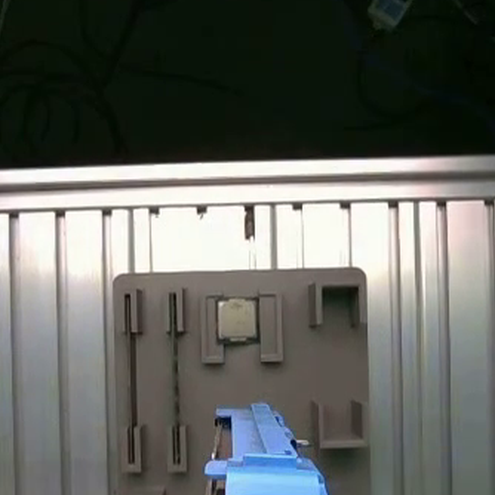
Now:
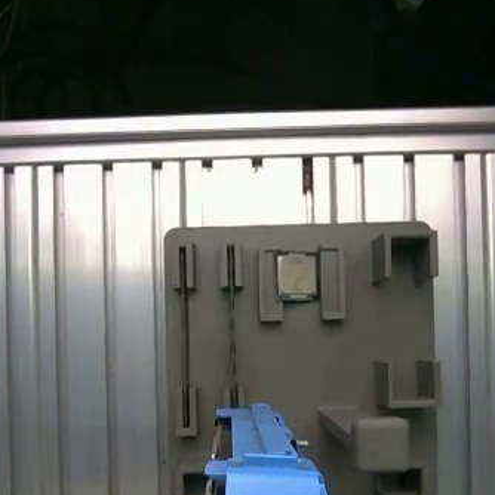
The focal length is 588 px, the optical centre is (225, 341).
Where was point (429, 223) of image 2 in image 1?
[363, 268]
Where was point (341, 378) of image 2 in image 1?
hidden
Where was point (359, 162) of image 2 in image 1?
[298, 209]
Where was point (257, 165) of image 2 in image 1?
[201, 212]
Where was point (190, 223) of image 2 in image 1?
[138, 268]
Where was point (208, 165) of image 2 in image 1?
[155, 212]
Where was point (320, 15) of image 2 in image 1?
[299, 34]
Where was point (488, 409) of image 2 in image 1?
[421, 445]
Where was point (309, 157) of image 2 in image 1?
[250, 206]
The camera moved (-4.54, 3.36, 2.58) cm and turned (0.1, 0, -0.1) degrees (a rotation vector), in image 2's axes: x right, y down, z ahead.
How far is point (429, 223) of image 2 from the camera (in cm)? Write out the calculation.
In image 1: (363, 268)
Lens distortion: small
Without the rotation = (363, 268) rotated by (-0.1, 0, 0.1) degrees = (363, 269)
Disparity in x = 363 - 429 = -66 px
Pixels from centre = 363 - 225 = 138 px
Depth = (focal length * move right - pixels from centre * move ahead) / disparity = (588 * (-4.54) - 138 * 2.58) / (-66) = (-2669.52 - 356.04) / (-66) = -3025.56 / (-66) = 45.8 cm
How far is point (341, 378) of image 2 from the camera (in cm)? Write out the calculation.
In image 1: hidden, so can't triangulate
Estimated depth ~ 45.4 cm
